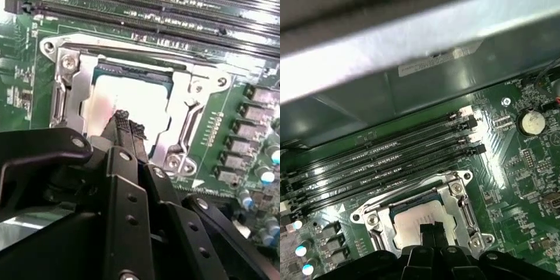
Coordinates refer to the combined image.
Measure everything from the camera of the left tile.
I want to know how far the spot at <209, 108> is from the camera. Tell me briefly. It's about 18.2 cm away.
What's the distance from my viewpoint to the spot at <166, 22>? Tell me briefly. It's 15.9 cm away.
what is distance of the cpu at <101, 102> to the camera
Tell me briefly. Somewhere near 17.0 cm.
